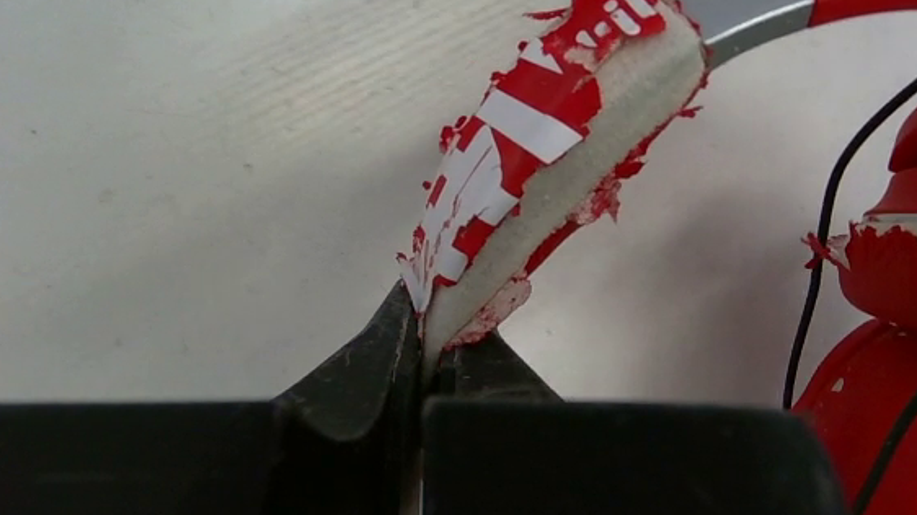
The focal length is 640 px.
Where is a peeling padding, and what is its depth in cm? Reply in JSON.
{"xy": [563, 126], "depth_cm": 8.5}
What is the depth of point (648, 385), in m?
0.23
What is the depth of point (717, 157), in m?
0.22
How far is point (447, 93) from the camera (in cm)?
20.0
